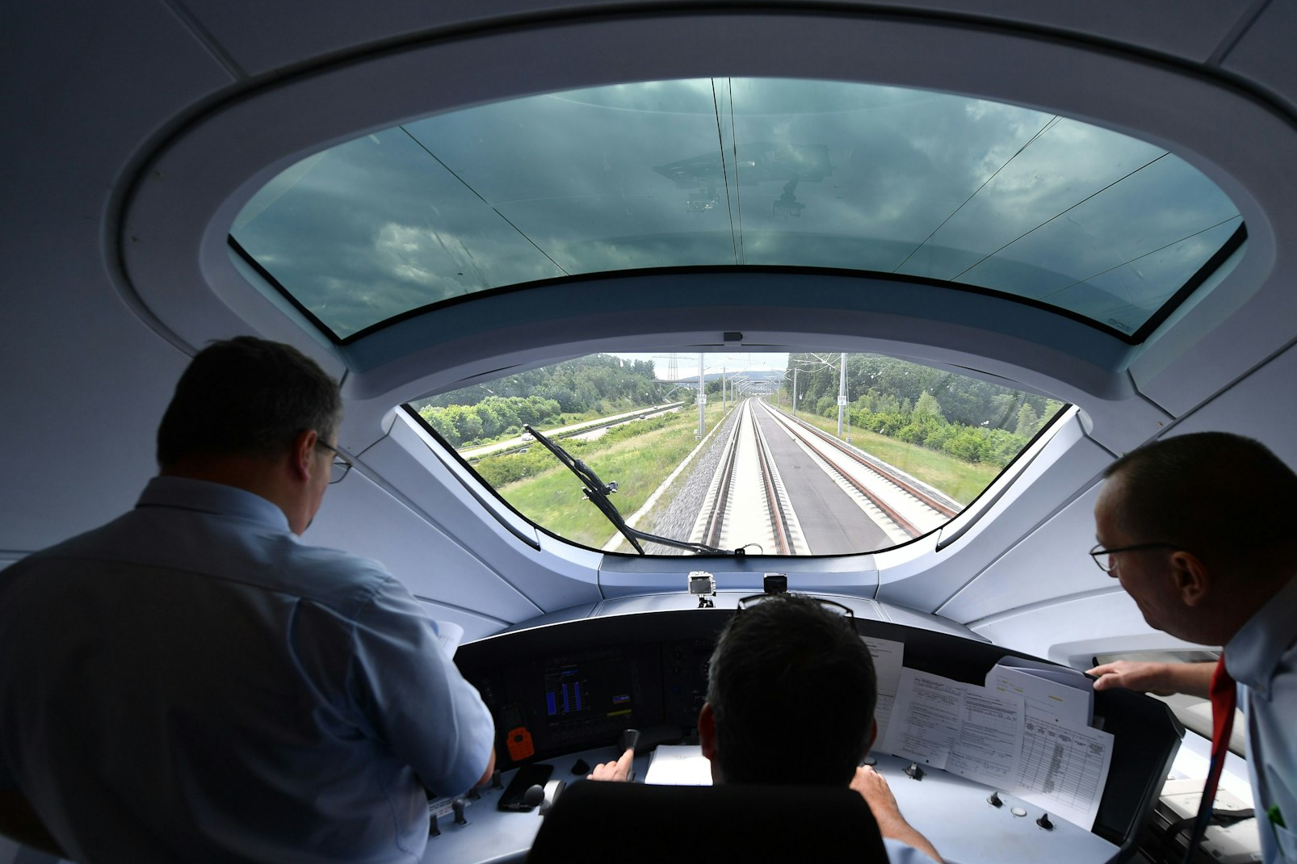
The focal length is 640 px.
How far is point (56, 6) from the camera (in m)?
0.681
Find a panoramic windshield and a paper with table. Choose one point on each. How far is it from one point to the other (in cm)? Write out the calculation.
Panoramic windshield: at (739, 199), depth ≈ 109.6 cm
Paper with table: at (1009, 733), depth ≈ 119.4 cm
Difference across the image ≈ 108.1 cm
Depth difference = 119.4 - 109.6 = 9.8 cm
Straight-line distance = √(difference across the image² + depth difference²) = √(108.1² + 9.8²) = 108.5 cm
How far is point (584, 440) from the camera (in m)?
1.752
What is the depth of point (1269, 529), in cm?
76.2
